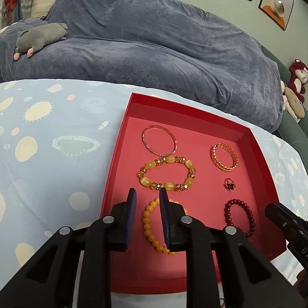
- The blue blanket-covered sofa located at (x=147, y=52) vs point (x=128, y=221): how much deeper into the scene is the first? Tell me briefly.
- Close to 57.8 centimetres.
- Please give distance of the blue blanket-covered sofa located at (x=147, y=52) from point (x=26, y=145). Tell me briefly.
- Close to 75.9 centimetres.
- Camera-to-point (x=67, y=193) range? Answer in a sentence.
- Its depth is about 14.3 centimetres.
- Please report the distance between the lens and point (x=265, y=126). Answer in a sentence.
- The camera is 85.2 centimetres from point (x=265, y=126).
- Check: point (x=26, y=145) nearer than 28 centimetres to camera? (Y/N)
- Y
